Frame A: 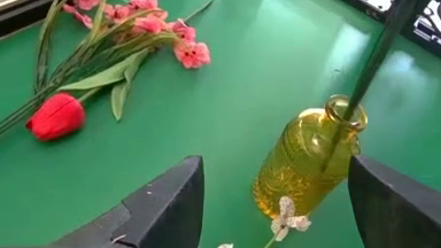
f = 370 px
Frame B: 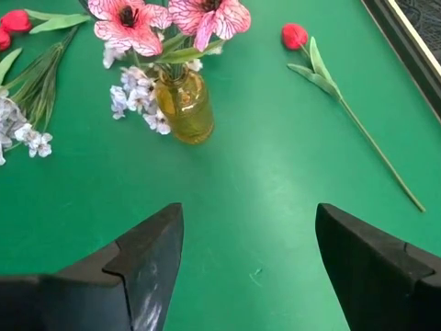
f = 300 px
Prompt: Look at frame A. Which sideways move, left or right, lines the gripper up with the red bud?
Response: left

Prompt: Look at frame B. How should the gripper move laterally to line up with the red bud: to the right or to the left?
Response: right

